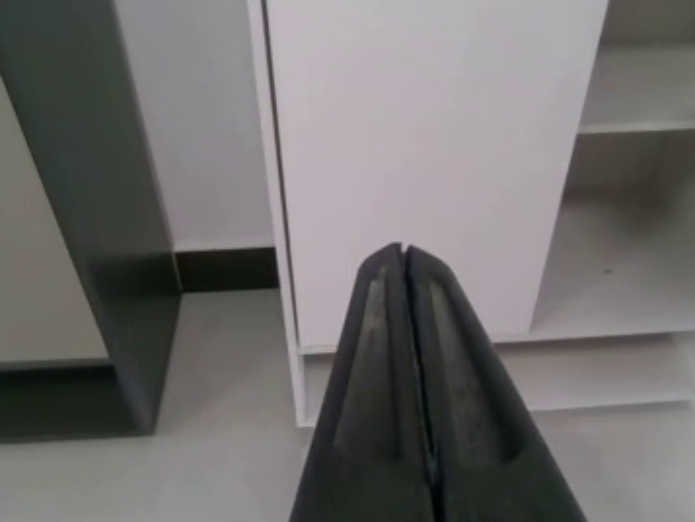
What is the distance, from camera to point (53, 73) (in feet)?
1.292

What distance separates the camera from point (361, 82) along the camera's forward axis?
14.04 inches

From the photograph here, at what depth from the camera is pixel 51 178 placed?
38.4cm

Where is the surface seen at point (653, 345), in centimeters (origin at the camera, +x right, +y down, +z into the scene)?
(28.2, 7.8, 58.0)

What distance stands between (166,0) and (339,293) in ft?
0.904

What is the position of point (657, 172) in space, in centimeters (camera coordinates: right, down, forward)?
(29.7, -8.5, 61.3)

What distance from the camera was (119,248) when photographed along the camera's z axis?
1.612ft

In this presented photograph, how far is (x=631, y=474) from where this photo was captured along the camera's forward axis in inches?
20.16

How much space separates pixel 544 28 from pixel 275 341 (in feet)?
1.261

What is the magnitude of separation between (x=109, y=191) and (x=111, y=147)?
0.038m

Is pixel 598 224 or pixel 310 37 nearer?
pixel 310 37

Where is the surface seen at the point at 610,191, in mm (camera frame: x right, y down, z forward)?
(256, -67, 623)

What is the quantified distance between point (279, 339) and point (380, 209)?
0.256 meters

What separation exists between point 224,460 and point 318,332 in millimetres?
147

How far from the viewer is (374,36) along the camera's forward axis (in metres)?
0.341

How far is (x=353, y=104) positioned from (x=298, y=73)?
0.035 metres

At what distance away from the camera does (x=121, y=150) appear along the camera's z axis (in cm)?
51.6

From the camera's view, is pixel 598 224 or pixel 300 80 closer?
pixel 300 80

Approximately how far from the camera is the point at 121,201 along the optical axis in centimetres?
50.6

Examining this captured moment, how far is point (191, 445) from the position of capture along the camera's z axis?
53.3 cm

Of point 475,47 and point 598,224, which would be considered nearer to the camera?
point 475,47
